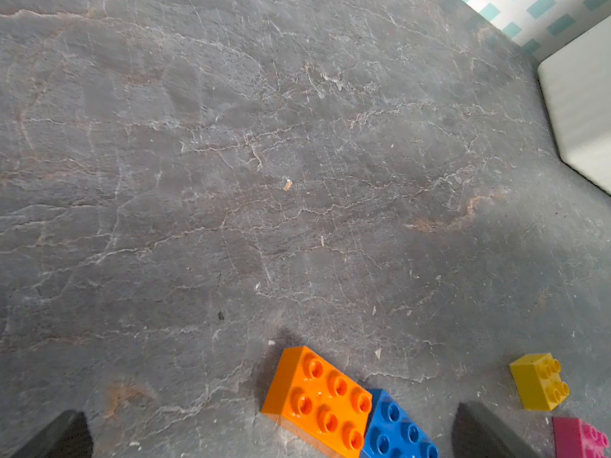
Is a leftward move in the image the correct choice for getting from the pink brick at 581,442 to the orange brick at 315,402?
Yes.
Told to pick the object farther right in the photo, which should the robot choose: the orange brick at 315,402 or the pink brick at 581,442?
The pink brick.
